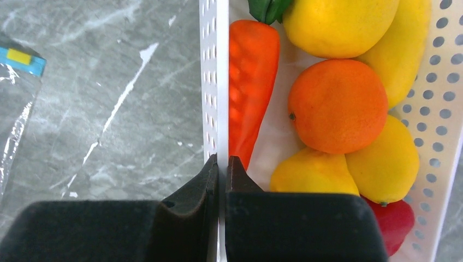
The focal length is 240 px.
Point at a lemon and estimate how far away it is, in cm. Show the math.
Position in the image: (383, 165)
Endpoints: (359, 190), (413, 140)
Span in the image = sqrt((413 - 359)**2 + (190 - 140)**2) = 74 px
Real span ~ 5.9 cm
Distance = focal length * real span / span in the image = 240 * 5.9 / 74 = 19.1 cm
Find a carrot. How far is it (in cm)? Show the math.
Position in the image: (254, 37)
Endpoints: (251, 153), (255, 21)
Span in the image = sqrt((255 - 251)**2 + (153 - 21)**2) = 132 px
Real span ~ 9.4 cm
Distance = focal length * real span / span in the image = 240 * 9.4 / 132 = 17.1 cm
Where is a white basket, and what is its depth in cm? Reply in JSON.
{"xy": [433, 103], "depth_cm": 18.5}
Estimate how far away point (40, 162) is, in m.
0.231
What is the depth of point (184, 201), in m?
0.076
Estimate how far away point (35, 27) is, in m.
0.203
